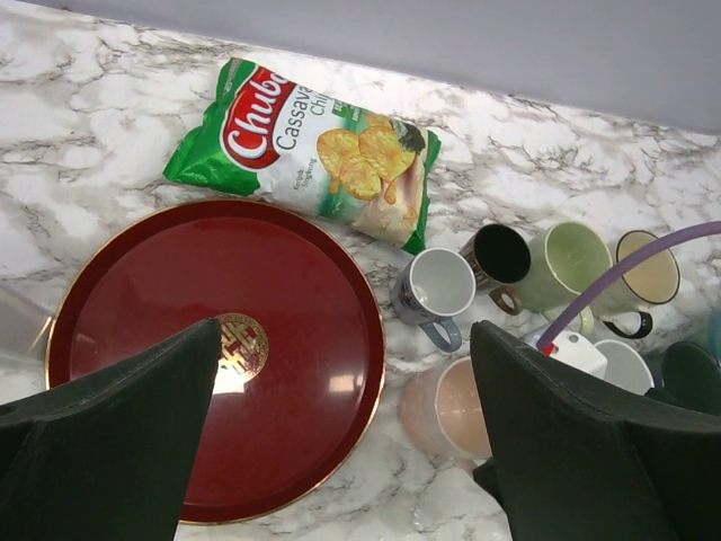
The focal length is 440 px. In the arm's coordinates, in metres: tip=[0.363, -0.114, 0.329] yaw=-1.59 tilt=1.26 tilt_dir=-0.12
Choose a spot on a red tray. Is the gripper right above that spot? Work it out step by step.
Red tray: at (299, 382)
Where the gripper would land: (271, 405)
Offset right in the image ≈ 0.027 m
Offset up in the image ≈ 0.023 m
Image right, in the arm's axes = (cos(yaw), sin(yaw)) = (cos(-1.59), sin(-1.59)) = (-0.019, -1.000)
Image up, in the arm's axes = (-sin(yaw), cos(yaw)) = (1.000, -0.019)
Move = offset right · image right + offset up · image up = 0.027 · (-0.019, -1.000) + 0.023 · (1.000, -0.019) = (0.022, -0.027) m
Target = tip + move = (0.363, -0.114) + (0.022, -0.027) = (0.385, -0.141) m
Distance to move = √(0.022² + (-0.027)²) = 0.035 m
Lined up (within 0.02 m)? 0.035 ≥ 0.02, so no
